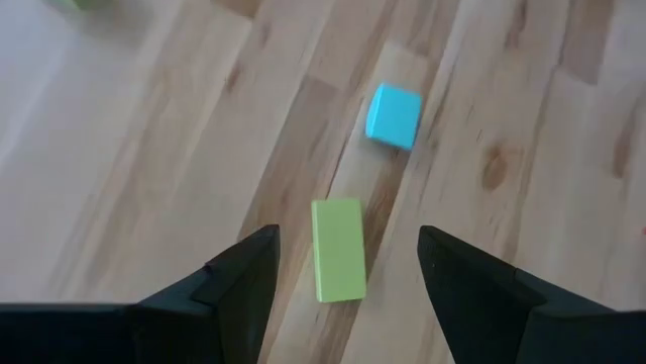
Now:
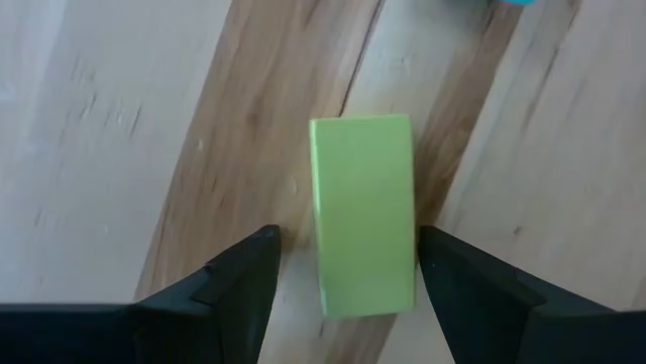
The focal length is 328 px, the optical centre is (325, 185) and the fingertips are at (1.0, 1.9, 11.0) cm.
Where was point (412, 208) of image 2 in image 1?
[364, 243]
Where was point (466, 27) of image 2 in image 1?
[385, 157]
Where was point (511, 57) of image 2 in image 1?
[408, 171]
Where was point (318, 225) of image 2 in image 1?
[316, 256]
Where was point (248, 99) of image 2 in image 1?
[281, 190]
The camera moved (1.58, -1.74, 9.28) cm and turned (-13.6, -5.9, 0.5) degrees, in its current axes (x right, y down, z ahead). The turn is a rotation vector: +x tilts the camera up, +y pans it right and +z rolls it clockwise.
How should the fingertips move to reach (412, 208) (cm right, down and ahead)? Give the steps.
Match in image 1: (364, 243)
Lens distortion: small
Without the rotation = (364, 243) rotated by (13.6, 5.9, -0.5) degrees = (398, 164)
Disparity in y = 164 − 208 = -44 px
Pixels from centre = 164 − 185 = -21 px
Depth = (focal length × move down − pixels from centre × move ahead) / disparity = (328 × (-1.74) − (-21) × 9.28) / (-44) = (-570.72 − (-194.88)) / (-44) = -375.84 / (-44) = 8.5 cm
Right of the camera = (x − centre x) × depth / focal length = (412 − 325) × 8.5 / 328 = 2.3 cm
Down from the camera = (y − centre y) × depth / focal length = (208 − 185) × 8.5 / 328 = 0.6 cm
From the fingertips = (right, down, depth) − fingertips = (2.3, 0.6, 8.5) − (1.0, 1.9, 11.0) = (1.3, -1.3, -2.5) cm
If I closed now, would that point be between the fingertips? no
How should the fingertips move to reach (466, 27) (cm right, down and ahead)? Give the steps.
Match in image 1: (385, 157)
Lens distortion: small
Without the rotation = (385, 157) rotated by (13.6, 5.9, -0.5) degrees = (424, 73)
Disparity in y = 73 − 27 = 46 px
Pixels from centre = 73 − 185 = -112 px
Depth = (focal length × move down − pixels from centre × move ahead) / disparity = (328 × (-1.74) − (-112) × 9.28) / 46 = (-570.72 − (-1039.36)) / 46 = 468.64 / 46 = 10.2 cm
Right of the camera = (x − centre x) × depth / focal length = (466 − 325) × 10.2 / 328 = 4.4 cm
Down from the camera = (y − centre y) × depth / focal length = (27 − 185) × 10.2 / 328 = -4.9 cm
From the fingertips = (right, down, depth) − fingertips = (4.4, -4.9, 10.2) − (1.0, 1.9, 11.0) = (3.4, -6.8, -0.8) cm
If I closed now, would that point be between the fingertips? no
